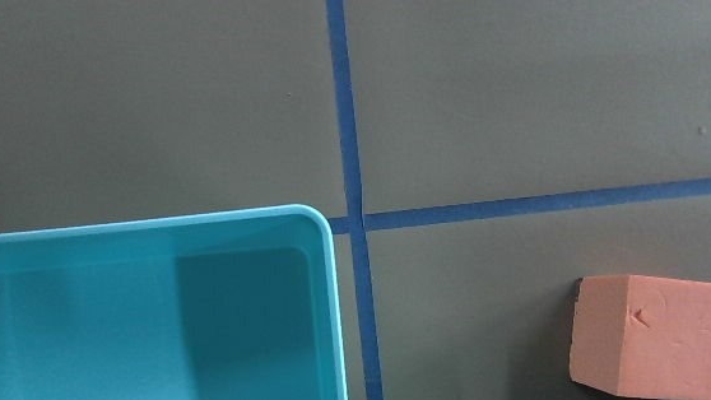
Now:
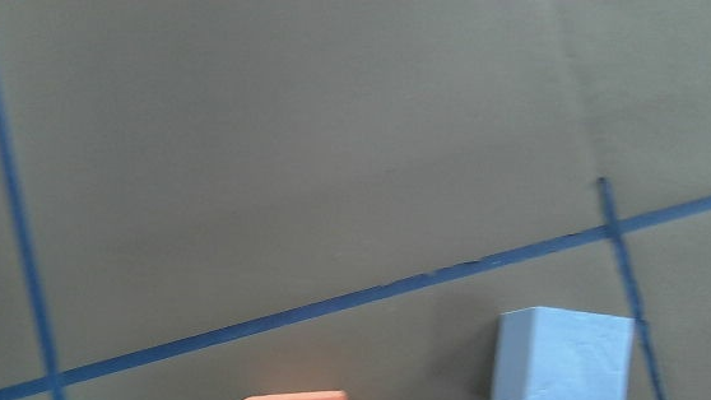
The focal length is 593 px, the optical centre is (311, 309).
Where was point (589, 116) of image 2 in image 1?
out of view
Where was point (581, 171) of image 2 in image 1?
out of view
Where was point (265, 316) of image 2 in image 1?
[611, 187]
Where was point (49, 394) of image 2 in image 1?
[349, 238]
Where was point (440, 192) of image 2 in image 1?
out of view
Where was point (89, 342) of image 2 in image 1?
[404, 185]
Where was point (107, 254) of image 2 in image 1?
[439, 84]
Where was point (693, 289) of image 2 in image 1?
out of view
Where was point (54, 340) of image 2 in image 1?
[363, 177]
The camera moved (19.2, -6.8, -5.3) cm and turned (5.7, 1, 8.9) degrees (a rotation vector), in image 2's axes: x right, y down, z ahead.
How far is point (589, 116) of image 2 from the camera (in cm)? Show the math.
In image 1: out of view, so can't triangulate
Depth ≈ 42.4 cm
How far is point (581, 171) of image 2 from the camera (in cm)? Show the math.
In image 1: out of view, so can't triangulate
Depth ≈ 42.1 cm
